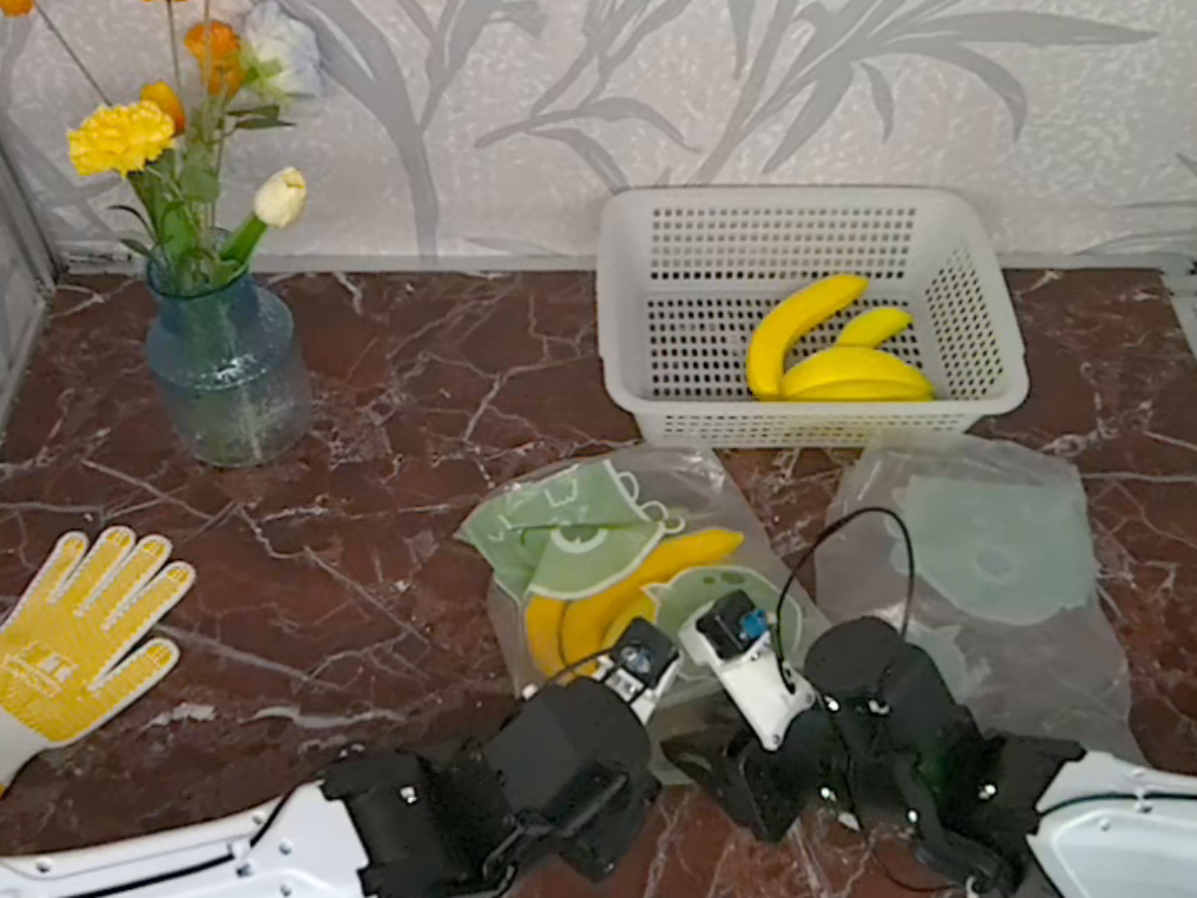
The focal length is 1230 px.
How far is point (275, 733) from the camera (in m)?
0.925
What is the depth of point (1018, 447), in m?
1.014
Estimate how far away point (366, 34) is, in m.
1.072
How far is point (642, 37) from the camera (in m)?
1.086
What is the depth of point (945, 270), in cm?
115.5
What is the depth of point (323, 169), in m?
1.187
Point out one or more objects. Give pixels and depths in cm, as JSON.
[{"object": "white plastic basket", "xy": [692, 271], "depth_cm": 120.0}, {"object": "yellow work glove", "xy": [76, 649], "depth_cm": 95.9}, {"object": "artificial flower bouquet", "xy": [194, 216], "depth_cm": 97.4}, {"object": "blue glass vase", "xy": [231, 372], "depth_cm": 100.3}]
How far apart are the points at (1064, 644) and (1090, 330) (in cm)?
35.6
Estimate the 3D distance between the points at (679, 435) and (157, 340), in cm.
43.9
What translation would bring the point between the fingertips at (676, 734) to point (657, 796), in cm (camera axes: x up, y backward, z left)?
0.4, 13.5, 2.1
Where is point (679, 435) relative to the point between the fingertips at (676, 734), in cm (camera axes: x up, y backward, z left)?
19.8, -17.9, -1.7
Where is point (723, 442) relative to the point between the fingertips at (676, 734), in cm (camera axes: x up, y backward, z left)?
19.1, -20.5, -5.6
